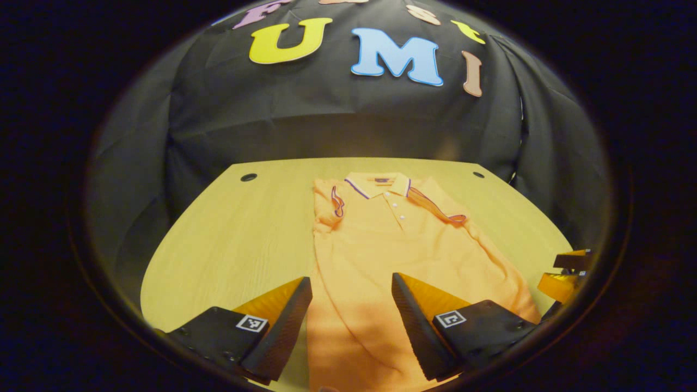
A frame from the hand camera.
distance camera to the wooden table at (234, 234) (m) ... 0.281
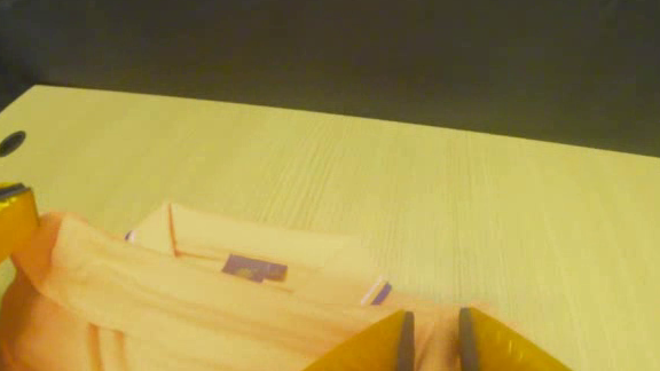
distance camera to the shirt at (160, 342) (m) ... 0.176
